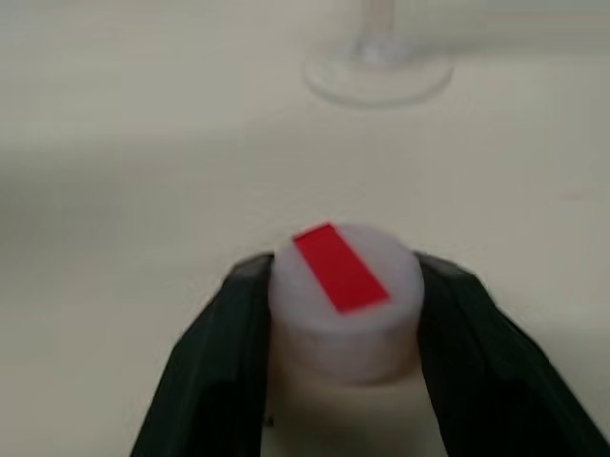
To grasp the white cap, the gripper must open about three centimetres.
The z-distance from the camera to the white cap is eight centimetres.
